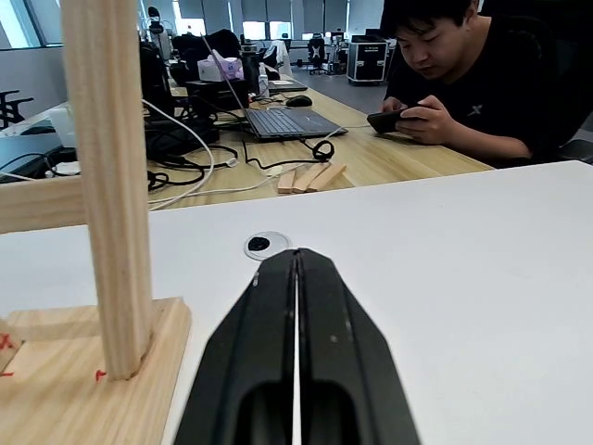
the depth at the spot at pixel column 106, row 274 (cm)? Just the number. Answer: 14.9
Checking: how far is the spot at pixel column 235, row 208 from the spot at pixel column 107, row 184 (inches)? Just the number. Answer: 11.1
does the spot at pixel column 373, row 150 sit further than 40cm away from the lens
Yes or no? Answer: yes
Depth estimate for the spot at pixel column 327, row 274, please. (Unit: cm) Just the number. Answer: 7.7
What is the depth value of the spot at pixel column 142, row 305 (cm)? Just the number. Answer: 17.4
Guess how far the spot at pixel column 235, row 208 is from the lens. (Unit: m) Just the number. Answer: 0.412
